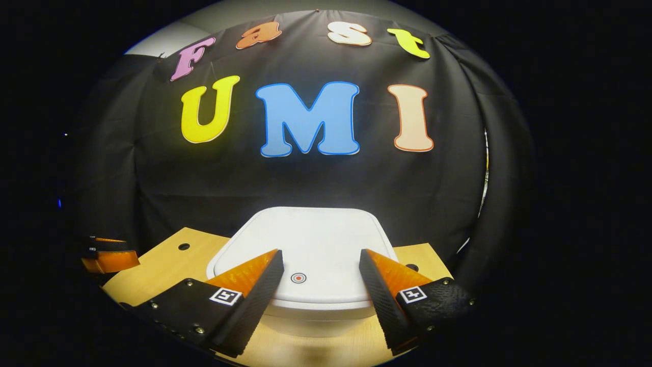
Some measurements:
Query: Can you tell how far the lid seen at (305, 234) is from the camera in millimetres? Number only.
Result: 216
Query: Checking: how far is the point at (267, 160) from my camera right now in millimetres? Number only.
Result: 503
Query: Which is closest to the camera between the point at (410, 195) and the point at (214, 106)?
Result: point at (214, 106)
Query: Would you say the point at (263, 300) or the point at (329, 290) is farther from the camera?
Result: point at (329, 290)
Query: Which is at less depth: the point at (369, 176) or the point at (331, 269)?
Result: point at (331, 269)
